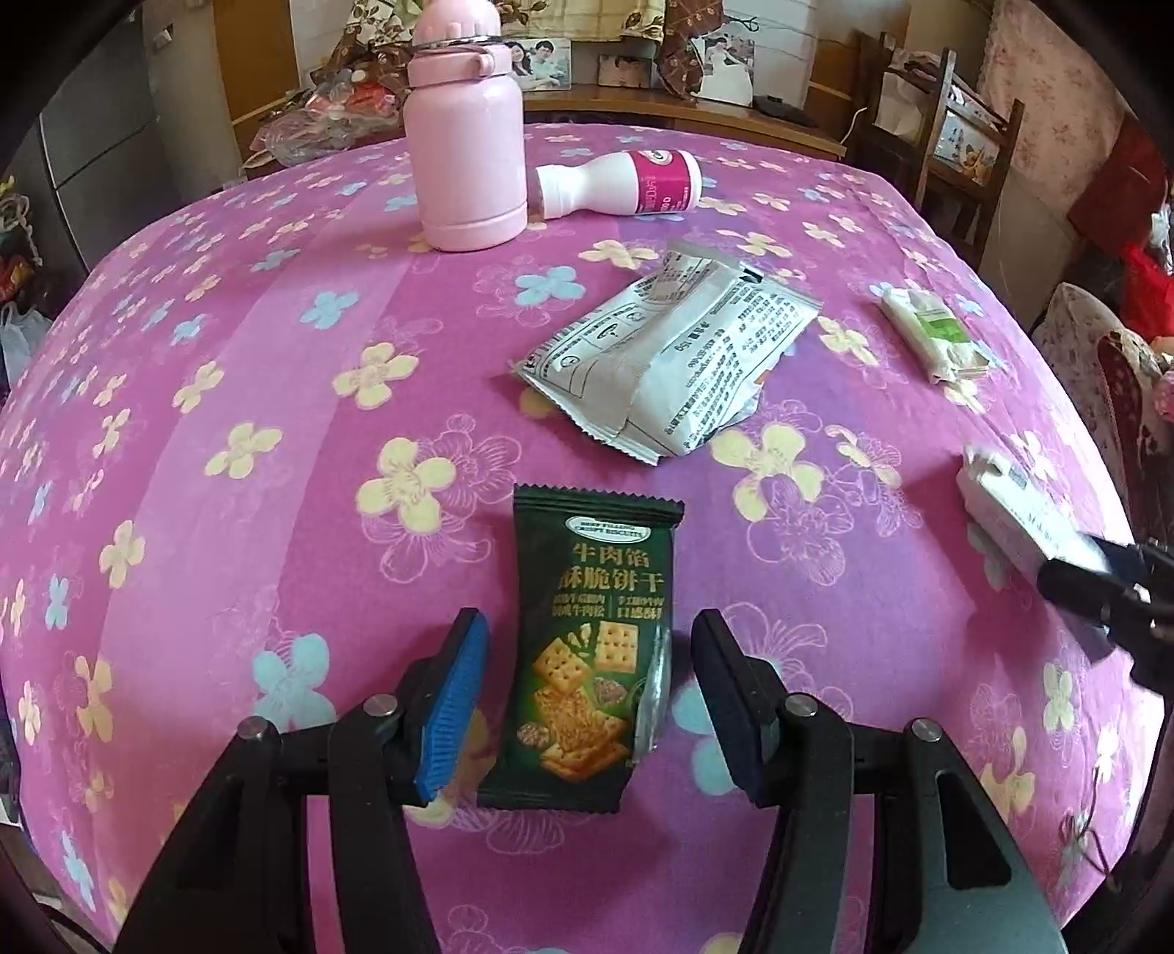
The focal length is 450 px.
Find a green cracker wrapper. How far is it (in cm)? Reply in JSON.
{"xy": [588, 697], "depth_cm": 9.8}
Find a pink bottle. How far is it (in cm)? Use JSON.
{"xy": [450, 144], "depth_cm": 17.3}
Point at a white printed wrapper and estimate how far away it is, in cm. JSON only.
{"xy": [670, 362], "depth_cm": 15.2}
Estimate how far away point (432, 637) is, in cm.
12.3
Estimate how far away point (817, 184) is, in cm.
38.2
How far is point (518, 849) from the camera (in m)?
0.09
